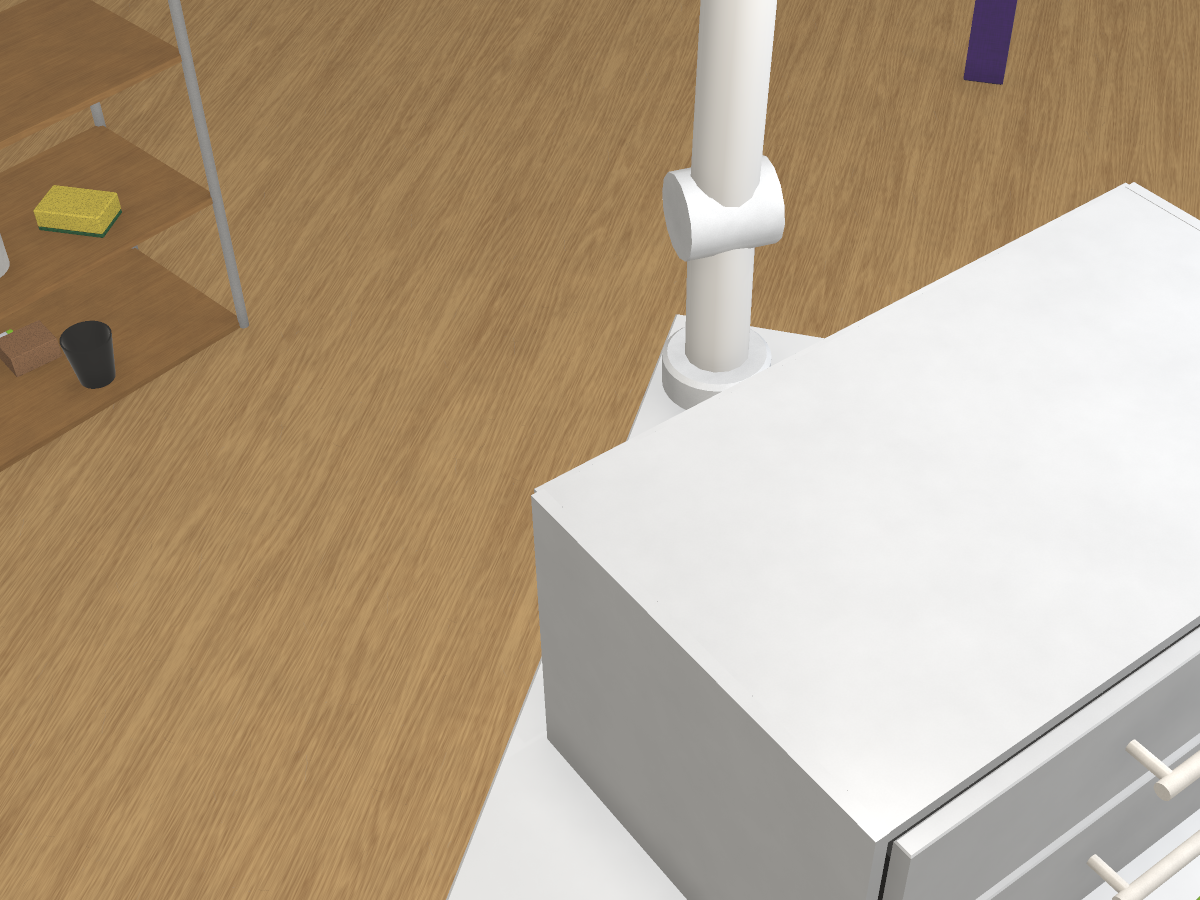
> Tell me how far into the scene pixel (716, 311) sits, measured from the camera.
1.28 m
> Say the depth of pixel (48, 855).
1.94 m
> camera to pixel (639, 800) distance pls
1.01 m
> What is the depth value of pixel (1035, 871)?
0.91 m
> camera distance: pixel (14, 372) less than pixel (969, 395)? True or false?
False
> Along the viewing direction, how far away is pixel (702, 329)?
1.29 m
